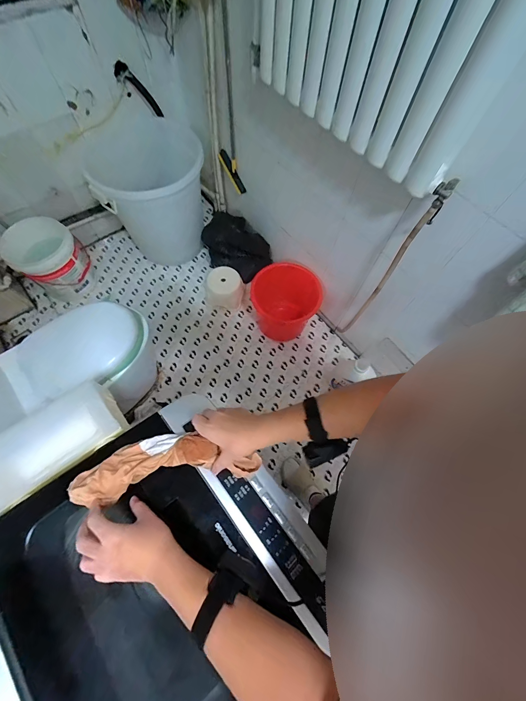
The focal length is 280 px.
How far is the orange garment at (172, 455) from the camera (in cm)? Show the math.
Endpoints: (67, 494), (259, 455)
Physical size ≈ 35.2 cm
Size in the image = √((259 − 67)² + (494 − 455)²) = 196 px
Distance = focal length × physical size ÷ size in the image = 280 × 35.2 ÷ 196 = 50.3 cm
